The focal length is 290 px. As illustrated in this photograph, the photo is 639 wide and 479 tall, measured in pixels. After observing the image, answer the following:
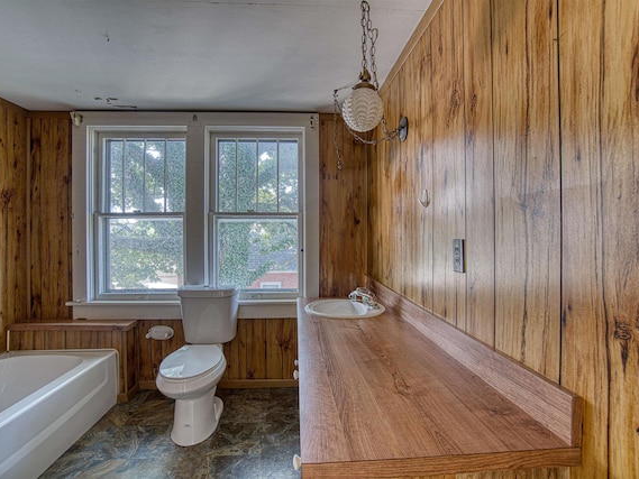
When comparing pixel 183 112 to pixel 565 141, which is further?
pixel 183 112

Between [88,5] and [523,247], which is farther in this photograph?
[88,5]

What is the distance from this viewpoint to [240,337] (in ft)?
8.11

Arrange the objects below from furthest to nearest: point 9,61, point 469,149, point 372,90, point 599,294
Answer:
1. point 9,61
2. point 372,90
3. point 469,149
4. point 599,294

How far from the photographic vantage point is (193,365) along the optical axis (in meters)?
1.90

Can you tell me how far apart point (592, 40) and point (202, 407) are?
237 centimetres

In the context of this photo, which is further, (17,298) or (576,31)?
(17,298)

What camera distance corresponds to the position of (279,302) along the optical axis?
8.02 ft

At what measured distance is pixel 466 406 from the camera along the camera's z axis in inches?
30.7

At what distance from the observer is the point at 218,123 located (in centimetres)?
243

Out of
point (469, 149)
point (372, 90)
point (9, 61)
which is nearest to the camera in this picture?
point (469, 149)

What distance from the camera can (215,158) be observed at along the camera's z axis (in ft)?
8.32

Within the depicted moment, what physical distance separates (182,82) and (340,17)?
120cm

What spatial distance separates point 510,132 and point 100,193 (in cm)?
296

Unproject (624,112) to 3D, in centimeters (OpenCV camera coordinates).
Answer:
(58, -24, 56)

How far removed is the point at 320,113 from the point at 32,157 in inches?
96.4

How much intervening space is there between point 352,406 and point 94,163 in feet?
9.43

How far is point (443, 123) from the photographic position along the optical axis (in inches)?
48.4

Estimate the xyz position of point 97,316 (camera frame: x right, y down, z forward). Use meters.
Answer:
(-1.85, 0.64, 2.41)

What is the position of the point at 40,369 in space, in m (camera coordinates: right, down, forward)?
(-2.05, 0.96, 2.13)

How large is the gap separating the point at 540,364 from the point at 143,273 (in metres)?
2.75

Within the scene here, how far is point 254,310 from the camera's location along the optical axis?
8.01ft

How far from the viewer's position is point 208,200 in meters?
2.51
